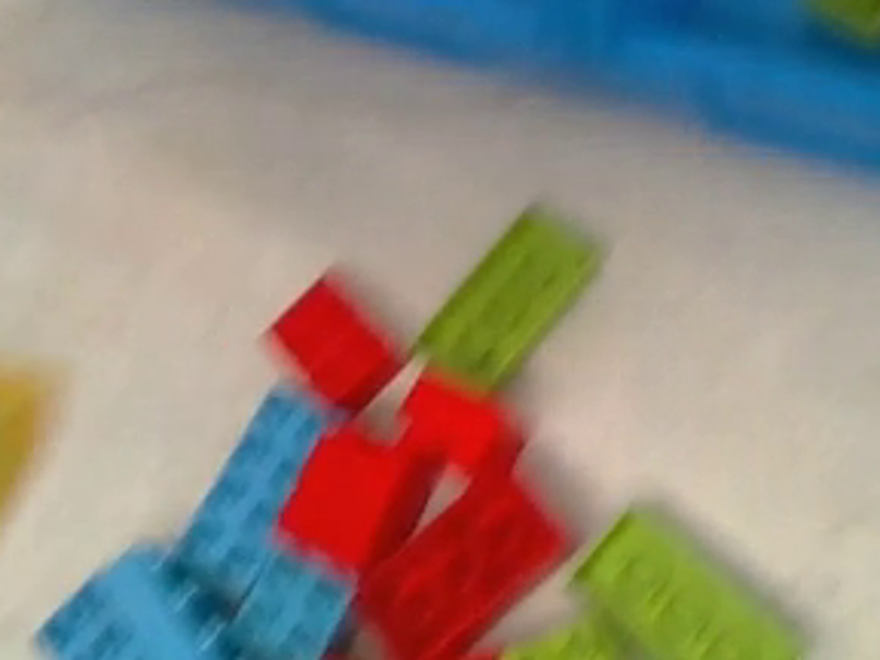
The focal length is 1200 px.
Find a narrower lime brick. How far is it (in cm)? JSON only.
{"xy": [719, 643], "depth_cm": 33.8}
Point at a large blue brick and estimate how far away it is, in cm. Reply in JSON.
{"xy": [224, 545], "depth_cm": 39.2}
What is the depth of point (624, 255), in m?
0.406
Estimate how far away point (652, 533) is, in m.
0.357
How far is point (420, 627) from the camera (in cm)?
35.7
